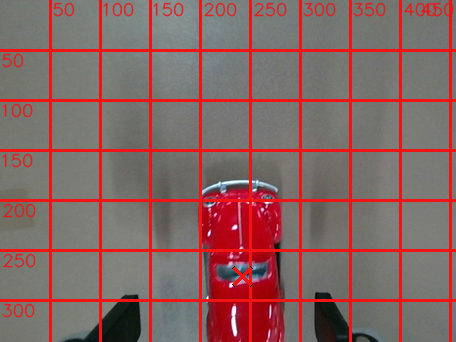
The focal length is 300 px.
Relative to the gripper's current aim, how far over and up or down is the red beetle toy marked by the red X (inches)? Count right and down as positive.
0.3, -0.8
